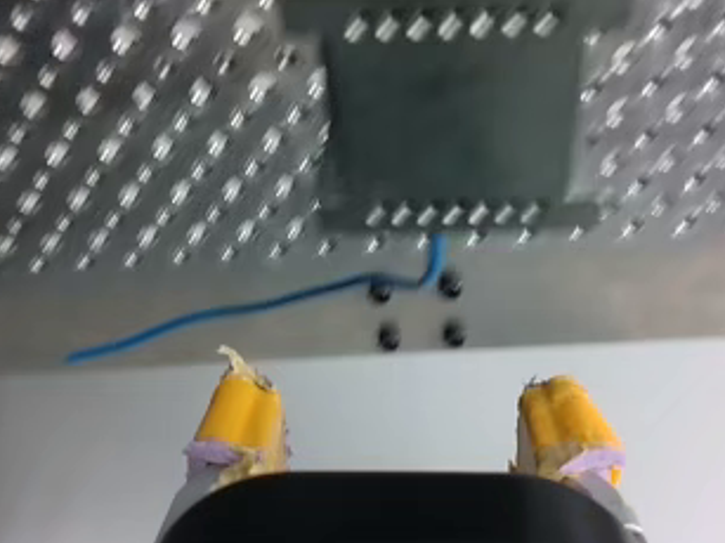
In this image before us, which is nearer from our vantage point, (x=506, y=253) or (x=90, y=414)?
(x=506, y=253)

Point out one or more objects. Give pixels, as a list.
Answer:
- dark holder (452, 119)

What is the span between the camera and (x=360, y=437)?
0.398 m

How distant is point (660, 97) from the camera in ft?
0.782

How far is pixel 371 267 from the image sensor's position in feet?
0.964

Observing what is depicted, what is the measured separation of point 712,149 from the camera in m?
0.250

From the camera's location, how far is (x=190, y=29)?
0.233 m

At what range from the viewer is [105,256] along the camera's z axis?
29.7cm

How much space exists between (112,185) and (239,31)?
0.082m

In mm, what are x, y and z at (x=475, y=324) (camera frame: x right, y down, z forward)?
(50, 23, 311)

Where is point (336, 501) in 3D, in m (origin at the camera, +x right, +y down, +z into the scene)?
(-0.003, 0.027, 0.082)

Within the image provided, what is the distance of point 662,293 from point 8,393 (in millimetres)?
382

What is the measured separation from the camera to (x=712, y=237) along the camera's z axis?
0.901ft

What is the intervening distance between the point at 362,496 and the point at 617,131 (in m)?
0.202

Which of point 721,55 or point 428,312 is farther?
point 428,312

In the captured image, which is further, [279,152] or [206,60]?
[279,152]

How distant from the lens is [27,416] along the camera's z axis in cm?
45.0

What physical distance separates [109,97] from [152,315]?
0.343 ft
